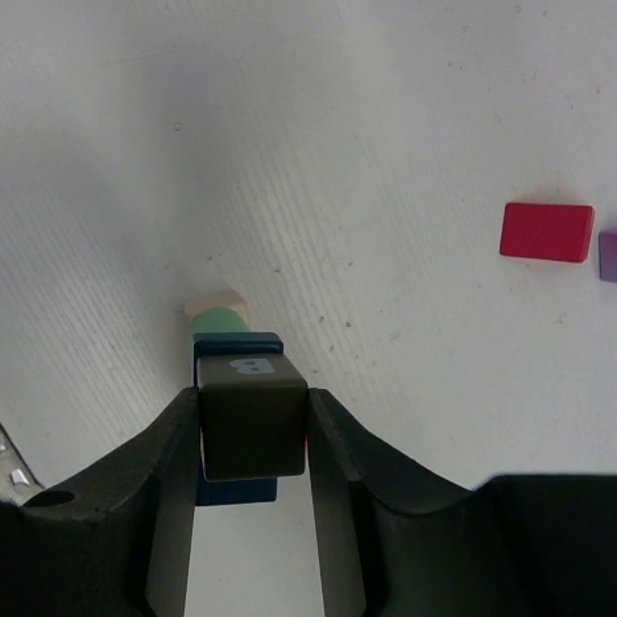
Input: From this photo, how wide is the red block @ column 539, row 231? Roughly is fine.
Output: 3 cm
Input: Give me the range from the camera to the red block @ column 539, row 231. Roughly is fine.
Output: 28 cm
